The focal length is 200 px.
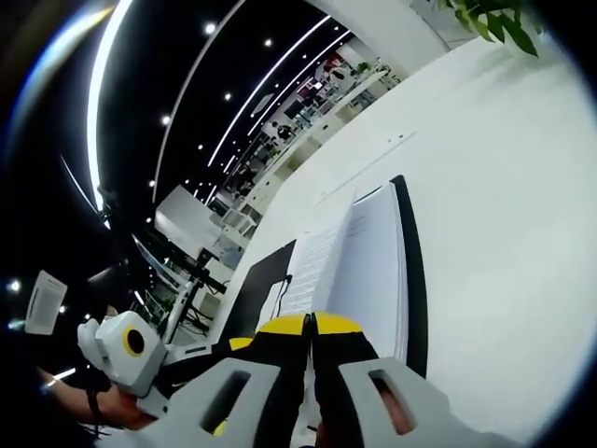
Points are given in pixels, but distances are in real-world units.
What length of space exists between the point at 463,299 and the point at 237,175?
5.422m

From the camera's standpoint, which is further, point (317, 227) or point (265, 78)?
point (265, 78)

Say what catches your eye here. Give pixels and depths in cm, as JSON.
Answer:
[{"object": "pages", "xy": [373, 271], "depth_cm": 18.8}]

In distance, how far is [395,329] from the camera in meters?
0.128

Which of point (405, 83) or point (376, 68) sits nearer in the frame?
point (405, 83)

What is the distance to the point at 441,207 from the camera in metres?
0.171

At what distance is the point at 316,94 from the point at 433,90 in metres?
4.674

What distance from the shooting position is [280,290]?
1.057 feet

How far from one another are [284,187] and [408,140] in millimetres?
803

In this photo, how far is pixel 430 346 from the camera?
0.102 metres

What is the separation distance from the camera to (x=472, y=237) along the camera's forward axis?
4.86 inches

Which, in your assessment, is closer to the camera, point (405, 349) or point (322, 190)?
point (405, 349)

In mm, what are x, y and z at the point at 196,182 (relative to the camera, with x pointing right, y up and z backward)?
(-3135, 1316, -4914)

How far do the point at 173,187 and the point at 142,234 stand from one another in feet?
15.959

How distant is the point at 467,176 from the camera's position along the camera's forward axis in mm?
156

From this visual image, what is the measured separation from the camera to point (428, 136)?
0.259 metres

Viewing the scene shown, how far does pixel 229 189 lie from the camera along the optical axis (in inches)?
197.26

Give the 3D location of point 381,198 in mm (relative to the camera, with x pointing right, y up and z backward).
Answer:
(106, 42, -262)
